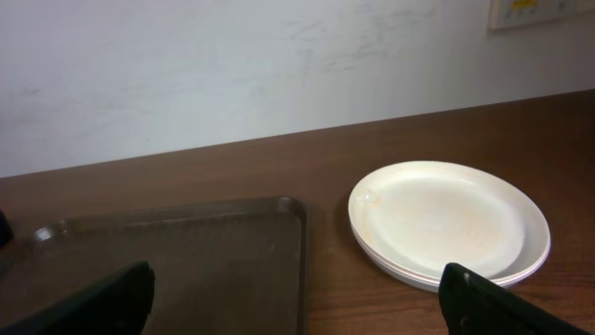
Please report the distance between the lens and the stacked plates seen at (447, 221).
Close to 12.9 in.
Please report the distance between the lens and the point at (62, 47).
Close to 21.5 in.
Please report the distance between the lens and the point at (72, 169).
Close to 25.6 in.
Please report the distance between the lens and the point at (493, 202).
Close to 13.0 in.
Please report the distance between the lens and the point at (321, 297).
Close to 11.0 in.
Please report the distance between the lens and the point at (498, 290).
Close to 2.8 in.
